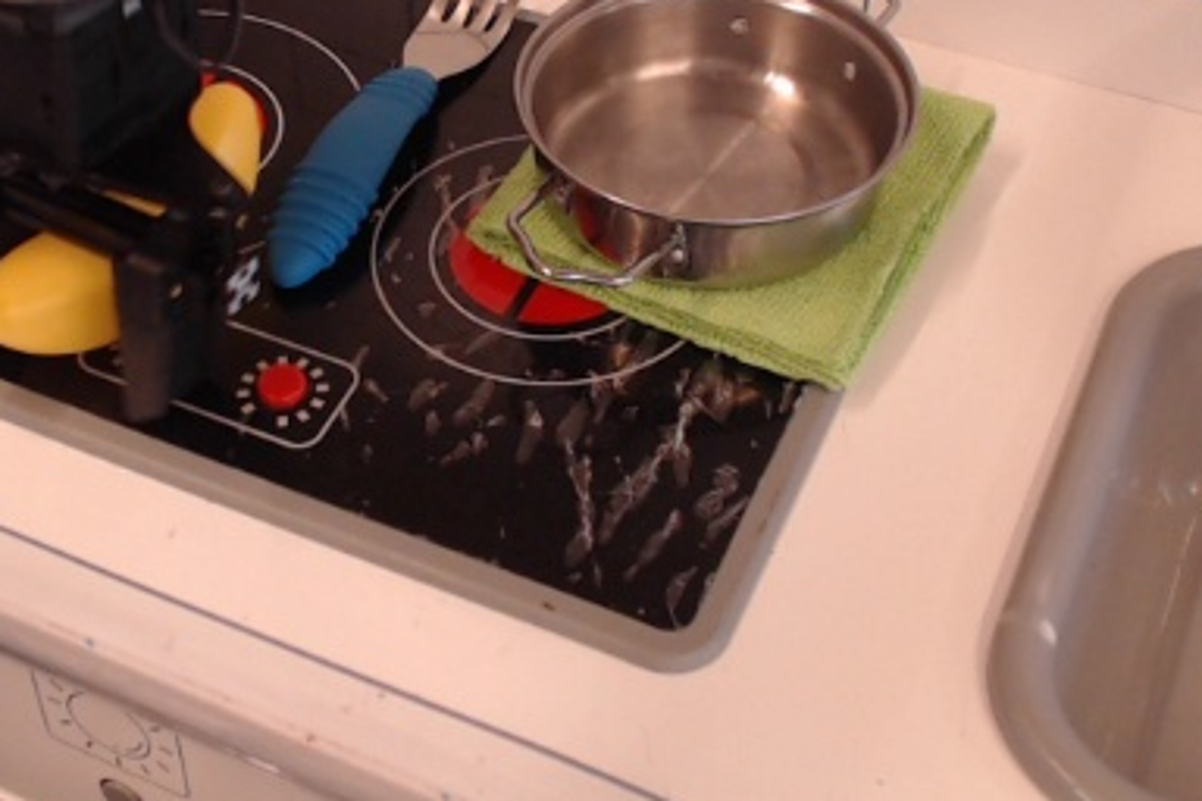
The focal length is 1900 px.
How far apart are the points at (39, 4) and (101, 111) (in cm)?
3.6
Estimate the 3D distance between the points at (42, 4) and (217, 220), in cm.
5.9
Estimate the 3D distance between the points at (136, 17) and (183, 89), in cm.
2.9
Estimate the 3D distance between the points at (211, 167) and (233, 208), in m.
0.01
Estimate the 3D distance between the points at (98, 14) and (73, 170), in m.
0.04
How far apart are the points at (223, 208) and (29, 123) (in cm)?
4.8
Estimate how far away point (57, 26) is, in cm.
39.4
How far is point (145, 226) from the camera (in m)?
0.43
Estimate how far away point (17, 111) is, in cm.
41.4
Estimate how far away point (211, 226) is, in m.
0.41
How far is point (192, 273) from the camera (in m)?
0.42
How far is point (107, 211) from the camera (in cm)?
43.2
